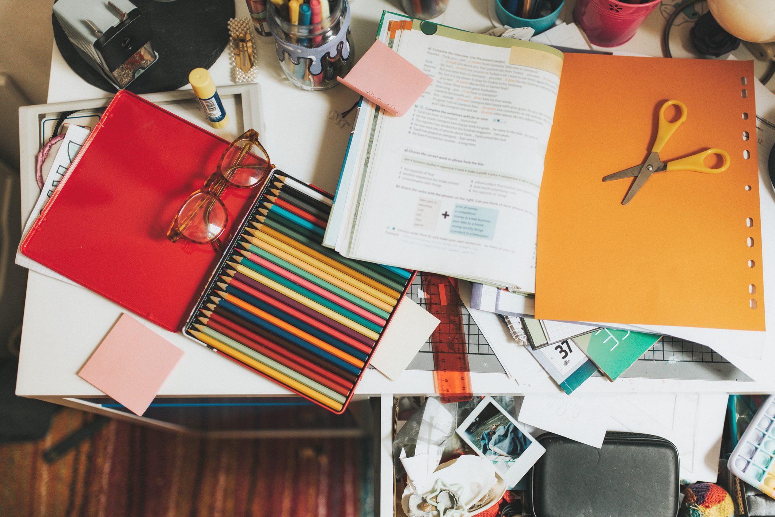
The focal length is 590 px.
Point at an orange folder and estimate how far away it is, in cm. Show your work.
Position in the image: (665, 214)
Edge pixels: (647, 58), (652, 323)
Apparent size = √((652 − 647)² + (323 − 58)²) = 265 px
Physical size ≈ 26.6 cm
Depth = focal length × physical size / apparent size = 590 × 26.6 / 265 = 59.2 cm
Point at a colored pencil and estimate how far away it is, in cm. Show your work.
Position in the image: (333, 272)
Edge pixels: (255, 235), (394, 305)
Apparent size = √((394 − 255)² + (305 − 235)²) = 156 px
Physical size ≈ 15.3 cm
Depth = focal length × physical size / apparent size = 590 × 15.3 / 156 = 57.9 cm
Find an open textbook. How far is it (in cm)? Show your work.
Position in the image: (452, 159)
Edge pixels: (413, 268), (494, 38)
Apparent size = √((494 − 413)² + (268 − 38)²) = 244 px
Physical size ≈ 23.9 cm
Depth = focal length × physical size / apparent size = 590 × 23.9 / 244 = 57.8 cm
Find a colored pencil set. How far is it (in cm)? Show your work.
Position in the image: (296, 299)
Edge pixels: (257, 202), (345, 406)
Apparent size = √((345 − 257)² + (406 − 202)²) = 222 px
Physical size ≈ 21.9 cm
Depth = focal length × physical size / apparent size = 590 × 21.9 / 222 = 58.2 cm
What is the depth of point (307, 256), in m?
0.587
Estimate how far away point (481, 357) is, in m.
0.607
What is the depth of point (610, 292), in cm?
58.2
